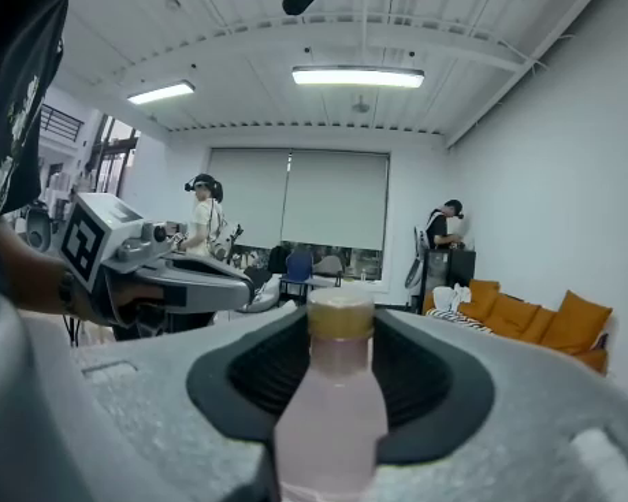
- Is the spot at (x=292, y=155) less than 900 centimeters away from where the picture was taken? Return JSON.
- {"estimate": true}
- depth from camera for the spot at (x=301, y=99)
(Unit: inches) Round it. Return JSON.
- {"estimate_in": 98}
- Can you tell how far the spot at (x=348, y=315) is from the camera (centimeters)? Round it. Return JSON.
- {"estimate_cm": 10}
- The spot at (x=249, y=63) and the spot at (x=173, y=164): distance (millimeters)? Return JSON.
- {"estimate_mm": 3240}
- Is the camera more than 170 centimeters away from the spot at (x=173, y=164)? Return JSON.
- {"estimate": true}
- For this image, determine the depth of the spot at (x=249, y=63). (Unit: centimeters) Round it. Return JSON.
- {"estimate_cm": 180}
